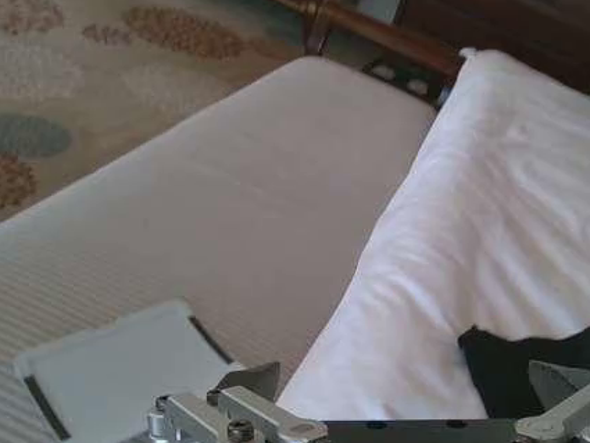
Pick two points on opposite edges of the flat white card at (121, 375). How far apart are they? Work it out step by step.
True size ≈ 18.5 cm
Endpoints: (41, 411), (210, 337)
Size in the image = √((210 - 41)² + (411 - 337)²) = 184 px
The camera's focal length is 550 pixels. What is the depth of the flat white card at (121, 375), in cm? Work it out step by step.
Distance = focal length · true size / size in the image = 550 · 18.5 / 184 = 55.3 cm
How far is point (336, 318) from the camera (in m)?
0.613
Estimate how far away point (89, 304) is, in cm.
64.6
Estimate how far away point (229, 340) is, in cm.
66.9
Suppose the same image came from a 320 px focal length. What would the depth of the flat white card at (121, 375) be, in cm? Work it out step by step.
Distance = focal length · true size / size in the image = 320 · 18.5 / 184 = 32.2 cm
